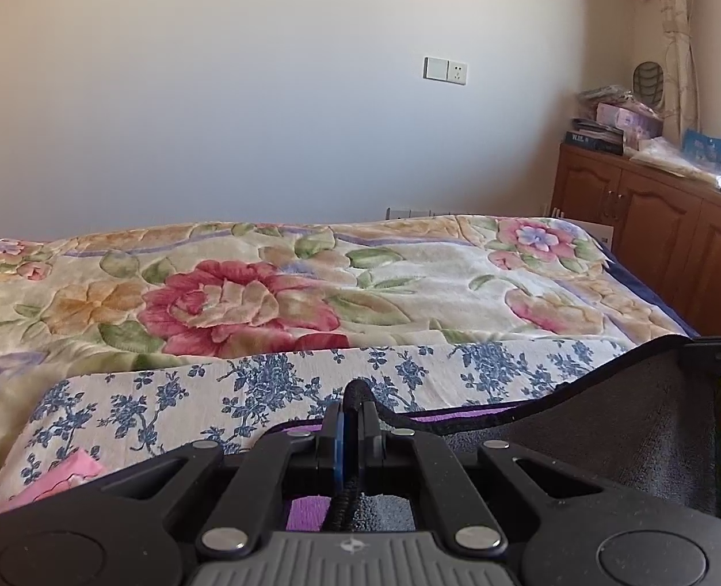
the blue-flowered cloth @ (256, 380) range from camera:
381 millimetres
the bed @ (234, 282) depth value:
609 millimetres
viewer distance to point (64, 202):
1309 millimetres
